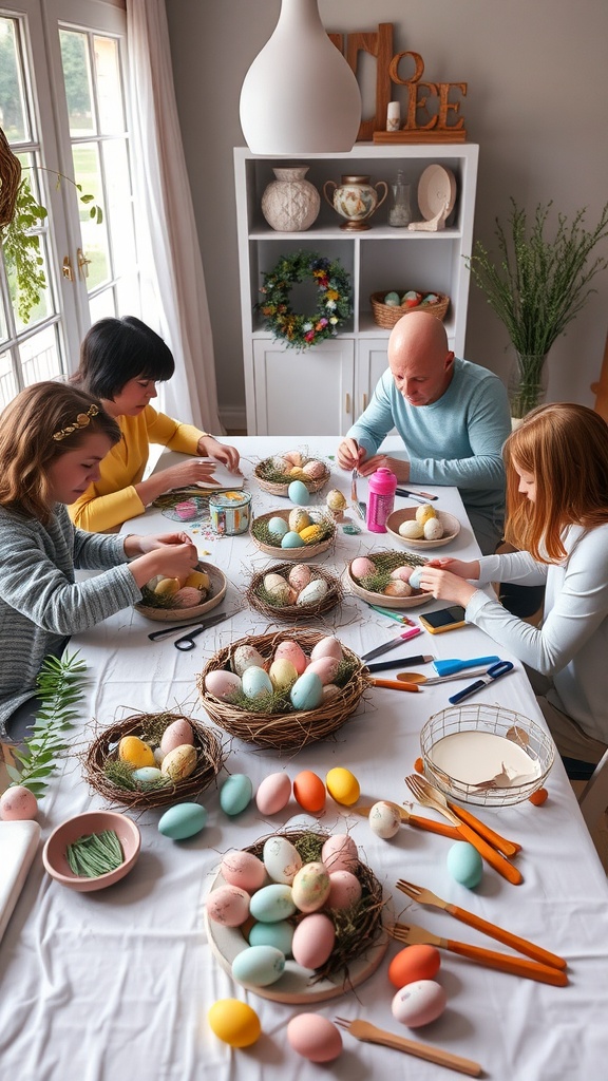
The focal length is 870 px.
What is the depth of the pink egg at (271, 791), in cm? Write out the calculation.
Opposite edges: (273, 773), (273, 815)
Real span ≈ 5.6 cm
Span in pixels = 815 − 773 = 42 px
Depth = focal length × real span ÷ span in pixels = 870 × 5.6 ÷ 42 = 116.0 cm
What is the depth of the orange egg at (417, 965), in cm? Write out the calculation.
Opposite edges: (388, 967), (440, 967)
Real span ≈ 5.6 cm
Span in pixels = 440 − 388 = 52 px
Depth = focal length × real span ÷ span in pixels = 870 × 5.6 ÷ 52 = 93.7 cm
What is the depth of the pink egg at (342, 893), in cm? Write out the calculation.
Opposite edges: (344, 870), (344, 910)
Real span ≈ 4.6 cm
Span in pixels = 910 − 870 = 40 px
Depth = focal length × real span ÷ span in pixels = 870 × 4.6 ÷ 40 = 100.0 cm
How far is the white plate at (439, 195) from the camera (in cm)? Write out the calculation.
Opposite edges: (431, 164), (430, 220)
Real span ≈ 24.2 cm
Span in pixels = √((431 − 430)² + (220 − 164)²) = 56 px
Depth = focal length × real span ÷ span in pixels = 870 × 24.2 ÷ 56 = 376.0 cm
